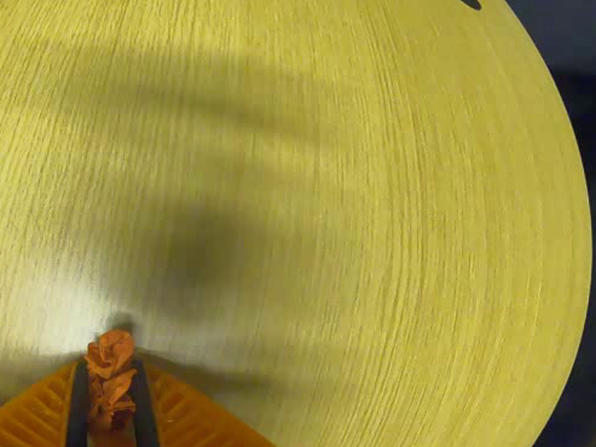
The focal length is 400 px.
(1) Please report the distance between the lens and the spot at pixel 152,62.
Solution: I'd say 16.9 centimeters.
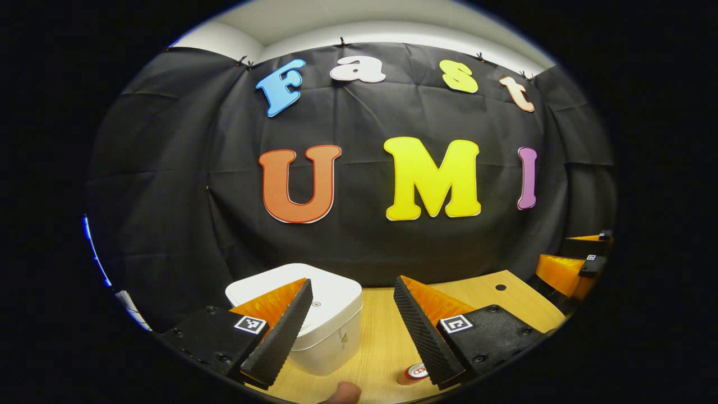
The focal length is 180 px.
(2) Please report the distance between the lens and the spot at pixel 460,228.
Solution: I'd say 52.9 centimeters.
